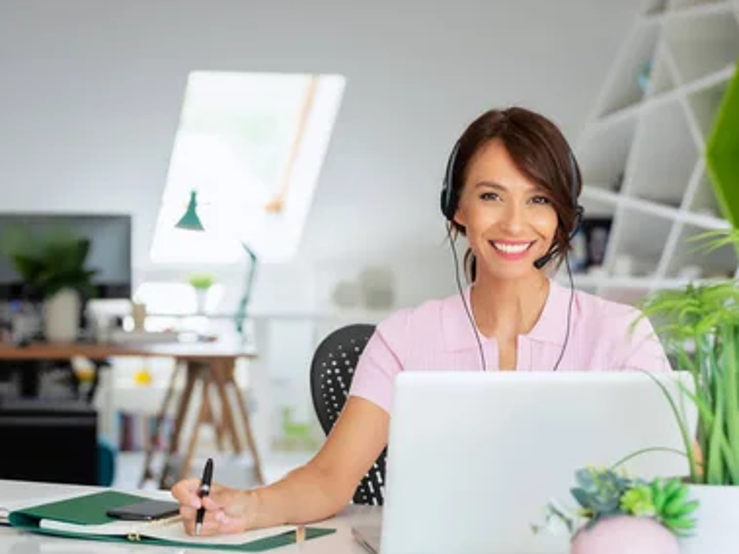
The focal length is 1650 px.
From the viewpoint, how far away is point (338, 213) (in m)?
9.90

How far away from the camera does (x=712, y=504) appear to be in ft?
5.28

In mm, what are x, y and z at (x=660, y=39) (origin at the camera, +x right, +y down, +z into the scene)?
(1501, -1223, 8575)

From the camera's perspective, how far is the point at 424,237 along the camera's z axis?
32.5 ft

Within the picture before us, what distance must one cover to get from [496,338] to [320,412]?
0.42 metres

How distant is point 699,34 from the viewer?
8576 millimetres

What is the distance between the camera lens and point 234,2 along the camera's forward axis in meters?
8.48

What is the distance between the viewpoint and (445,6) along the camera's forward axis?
855cm

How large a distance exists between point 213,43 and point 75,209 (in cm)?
162

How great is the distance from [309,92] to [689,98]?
242 centimetres

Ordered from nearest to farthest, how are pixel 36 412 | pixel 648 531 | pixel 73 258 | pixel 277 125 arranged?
pixel 648 531
pixel 36 412
pixel 73 258
pixel 277 125

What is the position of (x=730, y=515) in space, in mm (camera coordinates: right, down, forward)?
(352, 233, 1610)

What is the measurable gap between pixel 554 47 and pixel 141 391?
3231mm

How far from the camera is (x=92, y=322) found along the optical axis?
8.47 metres

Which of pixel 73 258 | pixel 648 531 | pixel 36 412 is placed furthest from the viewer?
pixel 73 258

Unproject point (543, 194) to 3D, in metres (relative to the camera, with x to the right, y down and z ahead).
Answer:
(0.24, -0.11, 2.26)

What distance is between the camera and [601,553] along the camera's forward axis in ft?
5.21

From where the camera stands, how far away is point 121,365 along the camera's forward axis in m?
10.3

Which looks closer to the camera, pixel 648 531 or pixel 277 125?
pixel 648 531

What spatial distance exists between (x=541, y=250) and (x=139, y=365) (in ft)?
27.0

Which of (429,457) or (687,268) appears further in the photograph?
(687,268)

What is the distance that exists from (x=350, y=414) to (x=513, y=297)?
0.94ft

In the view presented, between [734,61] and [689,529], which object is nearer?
[689,529]
